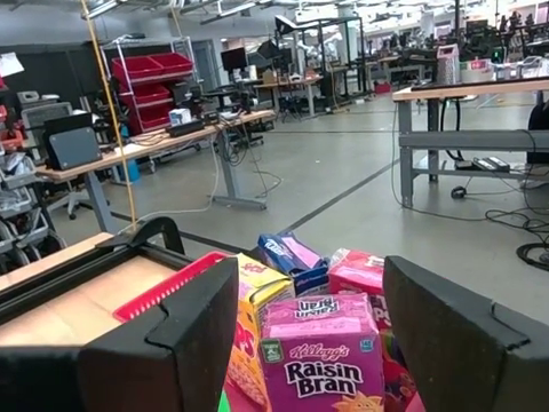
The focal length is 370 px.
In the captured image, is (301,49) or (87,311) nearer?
(87,311)

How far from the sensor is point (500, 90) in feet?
6.491

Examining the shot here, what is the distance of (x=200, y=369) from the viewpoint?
7.0 centimetres

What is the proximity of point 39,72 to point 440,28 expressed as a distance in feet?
16.504

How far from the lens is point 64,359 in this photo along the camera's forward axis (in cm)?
3.4

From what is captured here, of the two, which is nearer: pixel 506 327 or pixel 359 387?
pixel 506 327

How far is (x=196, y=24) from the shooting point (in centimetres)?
519.3

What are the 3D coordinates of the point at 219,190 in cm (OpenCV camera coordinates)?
(-54.5, -15.0, 363.3)

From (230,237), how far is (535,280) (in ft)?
5.940

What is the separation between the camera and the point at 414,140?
8.119 feet

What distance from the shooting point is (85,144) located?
2.011m

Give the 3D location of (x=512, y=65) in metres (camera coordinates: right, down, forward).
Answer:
(1.329, -0.781, 2.049)

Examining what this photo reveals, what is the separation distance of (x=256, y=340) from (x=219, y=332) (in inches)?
8.04

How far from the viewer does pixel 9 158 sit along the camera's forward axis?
1804mm

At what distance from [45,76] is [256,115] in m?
2.630

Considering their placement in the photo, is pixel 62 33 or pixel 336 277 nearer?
pixel 336 277

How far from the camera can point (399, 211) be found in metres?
2.641
